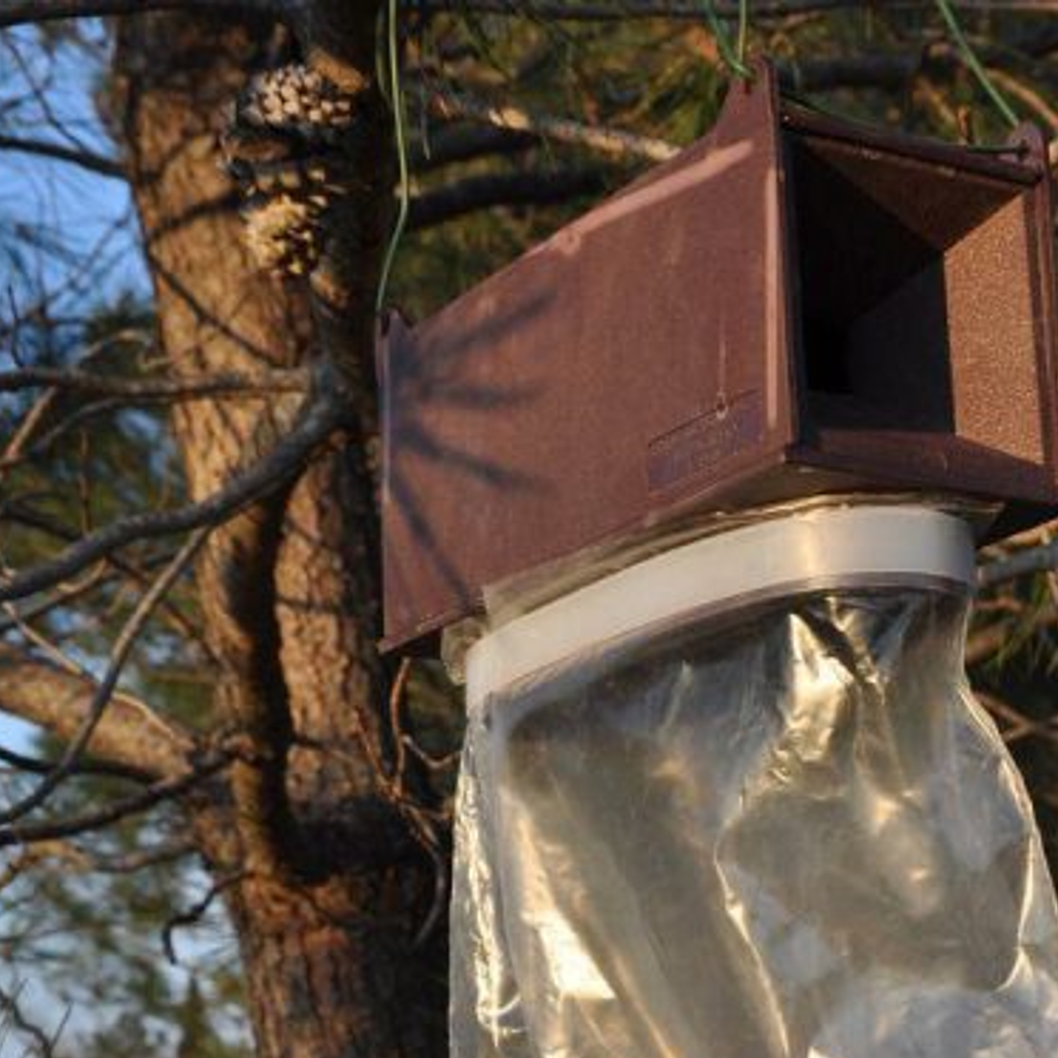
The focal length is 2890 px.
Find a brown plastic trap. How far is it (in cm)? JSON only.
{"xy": [729, 354], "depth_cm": 77.1}
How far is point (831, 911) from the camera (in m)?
0.798
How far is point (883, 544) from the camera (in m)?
0.788
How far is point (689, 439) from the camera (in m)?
0.777
